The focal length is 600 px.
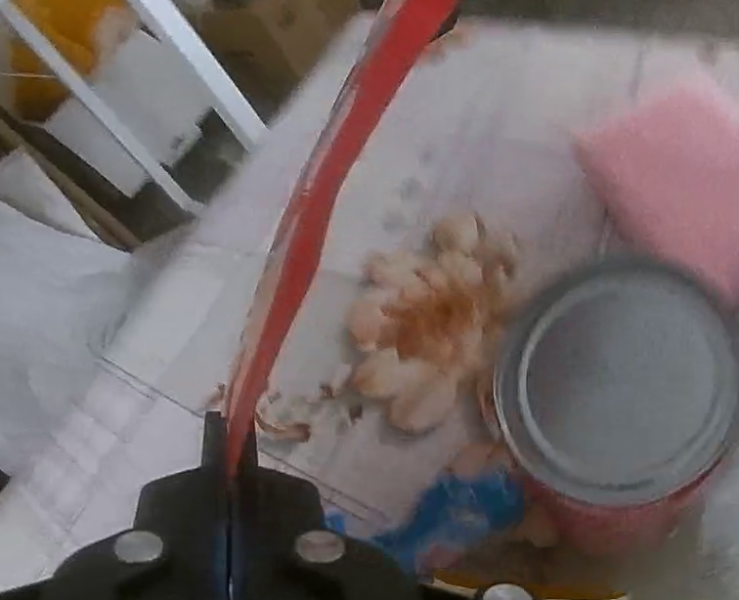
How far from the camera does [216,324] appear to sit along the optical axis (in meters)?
0.34

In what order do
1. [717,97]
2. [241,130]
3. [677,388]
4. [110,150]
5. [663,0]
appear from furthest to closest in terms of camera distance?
[110,150], [663,0], [241,130], [717,97], [677,388]

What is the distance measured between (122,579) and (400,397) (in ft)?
0.65

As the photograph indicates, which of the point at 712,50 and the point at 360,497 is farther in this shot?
the point at 712,50

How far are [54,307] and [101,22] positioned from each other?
81.5cm

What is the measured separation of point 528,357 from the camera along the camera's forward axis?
0.466ft

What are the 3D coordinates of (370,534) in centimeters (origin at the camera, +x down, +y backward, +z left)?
(9.3, -22.8, -0.4)

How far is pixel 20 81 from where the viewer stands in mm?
1360

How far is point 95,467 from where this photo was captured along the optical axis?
310mm

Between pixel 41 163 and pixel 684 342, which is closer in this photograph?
pixel 684 342

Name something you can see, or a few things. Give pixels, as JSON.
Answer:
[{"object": "red wrapper", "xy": [330, 169]}]

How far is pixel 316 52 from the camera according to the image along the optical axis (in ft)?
4.45

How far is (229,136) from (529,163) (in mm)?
1261

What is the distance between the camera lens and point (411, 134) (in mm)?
357

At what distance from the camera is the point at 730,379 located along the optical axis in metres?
0.12

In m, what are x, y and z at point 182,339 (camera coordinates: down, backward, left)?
(0.024, -0.341, 0.109)

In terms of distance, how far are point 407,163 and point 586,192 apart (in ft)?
0.36

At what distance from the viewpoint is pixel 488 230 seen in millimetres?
291
